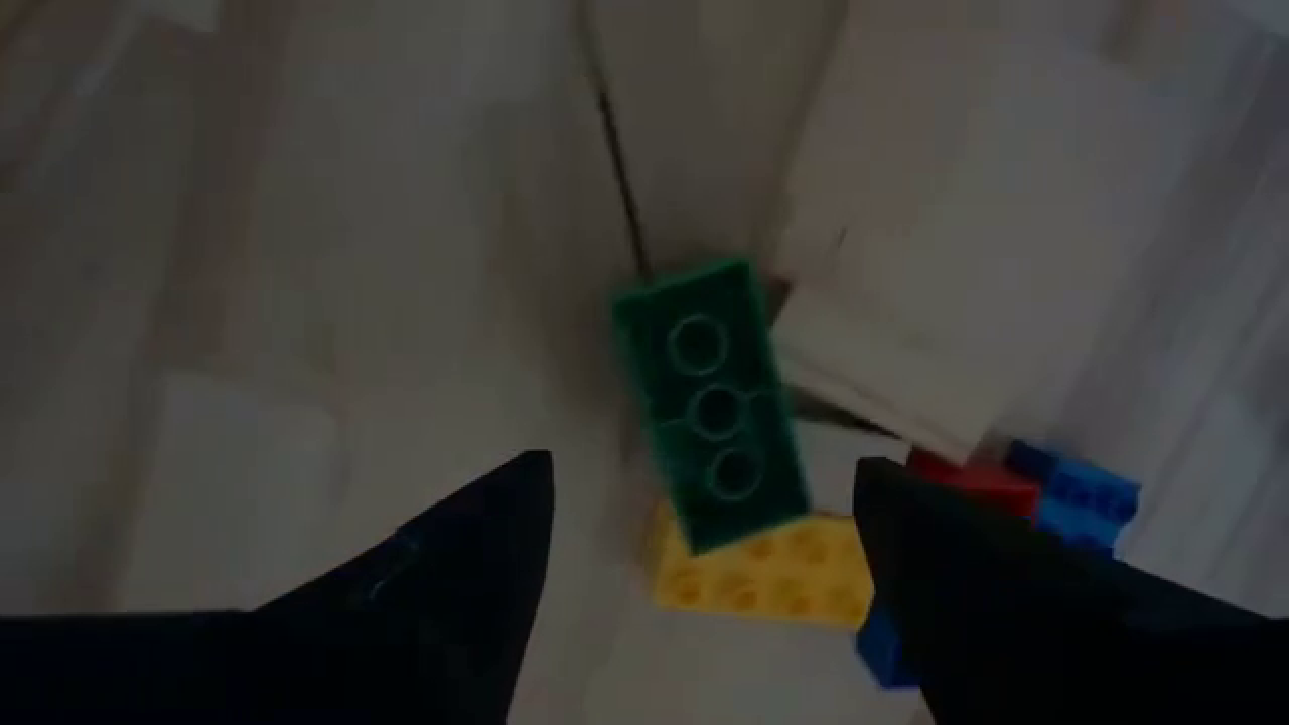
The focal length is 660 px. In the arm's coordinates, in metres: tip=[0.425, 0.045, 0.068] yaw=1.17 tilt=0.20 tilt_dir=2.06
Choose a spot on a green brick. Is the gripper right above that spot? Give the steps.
Green brick: pixel (709, 403)
Where the gripper would land: (676, 413)
Gap right in the picture ≈ 0.008 m
Gap up in the picture ≈ 0.001 m
Picture right, in the arm's axes = (cos(yaw), sin(yaw)) = (cos(1.17), sin(1.17)) = (0.390, 0.921)
Picture up, in the arm's axes = (-sin(yaw), cos(yaw)) = (-0.921, 0.390)
Move = gap right × picture right + gap up × picture up = 0.008 × (0.390, 0.921) + 0.001 × (-0.921, 0.390) = (0.002, 0.008) m
Goal = tip + move = (0.425, 0.045) + (0.002, 0.008) = (0.427, 0.053) m
Distance to move = √(0.002² + 0.008²) = 0.008 m
Lined up (within 0.02 m)? 0.008 < 0.02, so yes
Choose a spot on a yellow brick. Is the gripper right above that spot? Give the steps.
Yellow brick: pixel (776, 570)
Where the gripper would land: (676, 413)
Gap right in the picture ≈ 0.032 m
Gap up in the picture ≈ -0.052 m
Picture right, in the arm's axes = (cos(yaw), sin(yaw)) = (cos(1.17), sin(1.17)) = (0.390, 0.921)
Picture up, in the arm's axes = (-sin(yaw), cos(yaw)) = (-0.921, 0.390)
Move = gap right × picture right + gap up × picture up = 0.032 × (0.390, 0.921) + (-0.052) × (-0.921, 0.390) = (0.060, 0.009) m
Goal = tip + move = (0.425, 0.045) + (0.060, 0.009) = (0.485, 0.054) m
Distance to move = √(0.060² + 0.009²) = 0.061 m
Lined up (within 0.02 m)? 0.061 ≥ 0.02, so no
